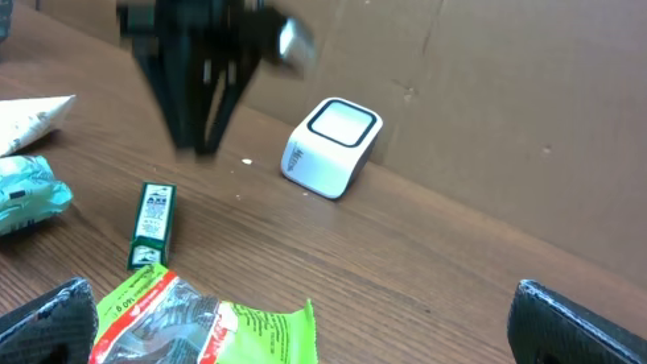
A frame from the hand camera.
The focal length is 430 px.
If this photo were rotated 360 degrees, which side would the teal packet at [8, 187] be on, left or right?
left
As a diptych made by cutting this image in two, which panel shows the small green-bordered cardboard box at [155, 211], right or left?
left
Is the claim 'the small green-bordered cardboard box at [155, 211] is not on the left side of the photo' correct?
no
